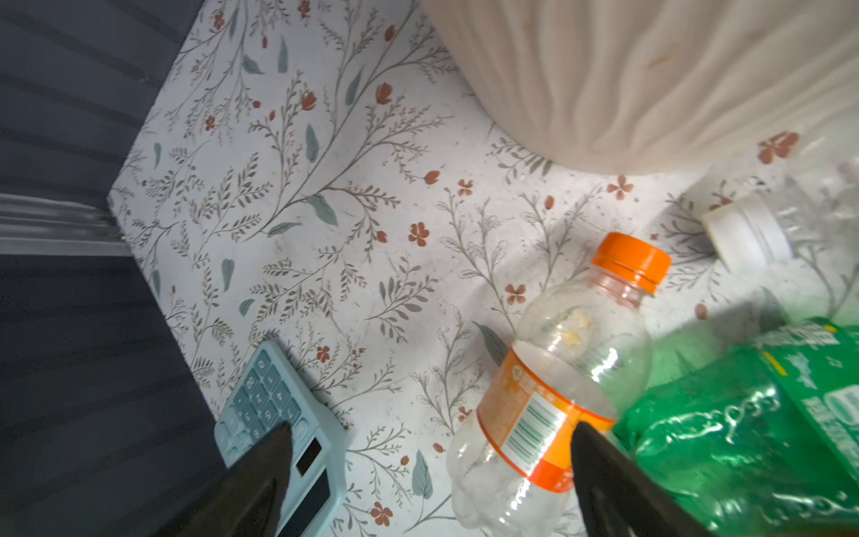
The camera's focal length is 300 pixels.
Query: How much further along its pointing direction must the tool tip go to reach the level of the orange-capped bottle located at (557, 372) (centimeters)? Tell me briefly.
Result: 4.5cm more.
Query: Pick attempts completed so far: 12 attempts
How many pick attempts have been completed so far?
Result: A total of 12 pick attempts have been completed so far.
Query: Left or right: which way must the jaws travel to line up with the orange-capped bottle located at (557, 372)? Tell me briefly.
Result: Right, judging by the image.
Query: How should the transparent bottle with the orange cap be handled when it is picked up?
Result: Grip its body gently, without crushing it.
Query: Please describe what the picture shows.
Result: The picture shows several plastic bottles, a light blue device with buttons and a large cream ribbed object on a white surface with a floral pattern.
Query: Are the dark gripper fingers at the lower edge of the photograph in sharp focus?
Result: No, the dark gripper fingers appear blurred.
